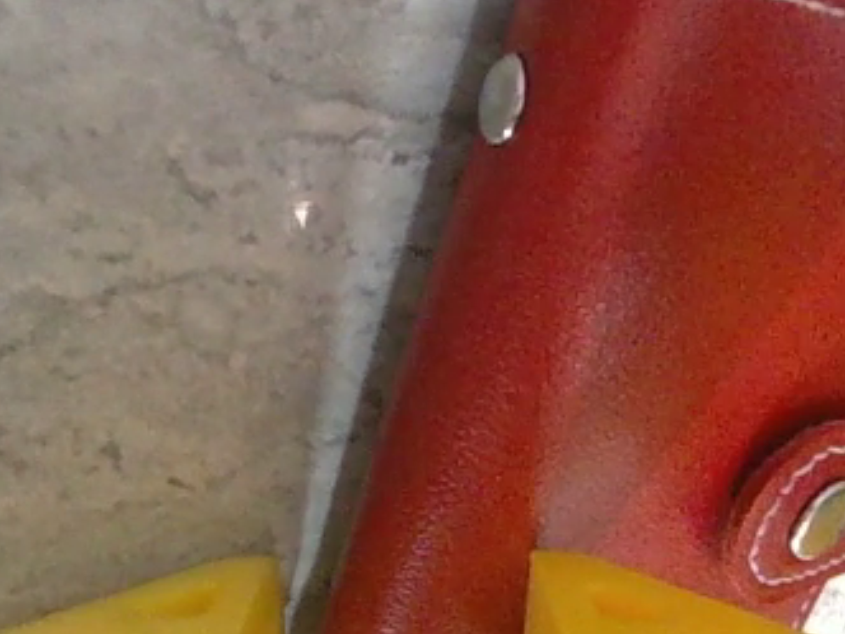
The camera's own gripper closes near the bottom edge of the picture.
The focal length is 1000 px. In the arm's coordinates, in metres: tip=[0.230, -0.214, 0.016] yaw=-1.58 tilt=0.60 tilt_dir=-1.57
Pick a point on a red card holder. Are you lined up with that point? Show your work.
Red card holder: pixel (724, 243)
Spot straight below the gripper: (398, 609)
Error right in the picture ≈ 0.025 m
Error up in the picture ≈ 0.035 m
Picture right, in the arm's axes = (cos(yaw), sin(yaw)) = (cos(-1.58), sin(-1.58)) = (-0.009, -1.000)
Picture up, in the arm's axes = (-sin(yaw), cos(yaw)) = (1.000, -0.009)
Move = error right × picture right + error up × picture up = 0.025 × (-0.009, -1.000) + 0.035 × (1.000, -0.009) = (0.035, -0.025) m
Target = tip + move = (0.230, -0.214) + (0.035, -0.025) = (0.265, -0.239) m
Length of the move = √(0.035² + (-0.025)²) = 0.043 m
Lined up (within 0.02 m)? 0.043 ≥ 0.02, so no
